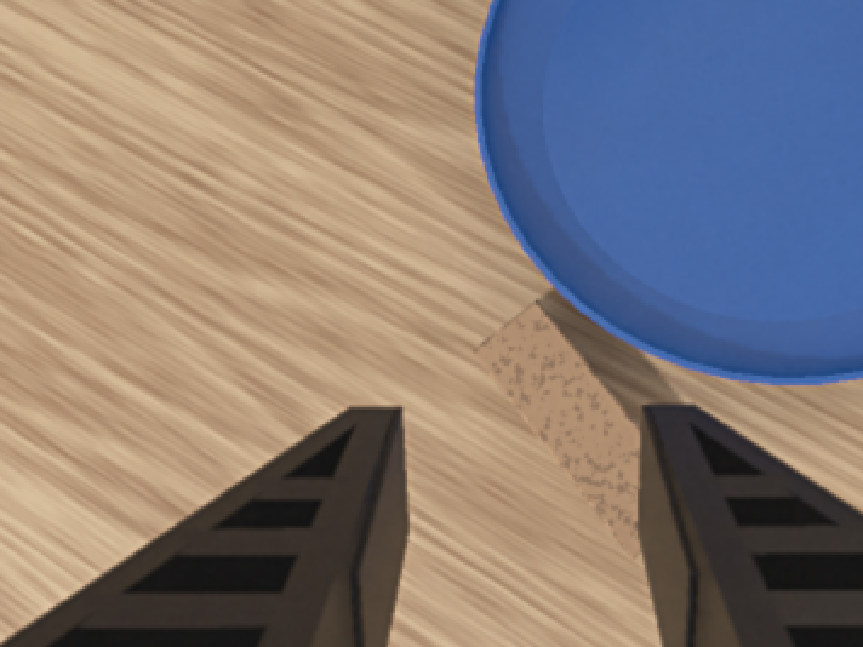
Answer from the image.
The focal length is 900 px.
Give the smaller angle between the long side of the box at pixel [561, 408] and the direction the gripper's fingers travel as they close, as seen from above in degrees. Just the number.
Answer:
53
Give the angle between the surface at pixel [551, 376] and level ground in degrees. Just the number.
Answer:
0
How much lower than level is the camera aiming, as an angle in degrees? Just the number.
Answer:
75
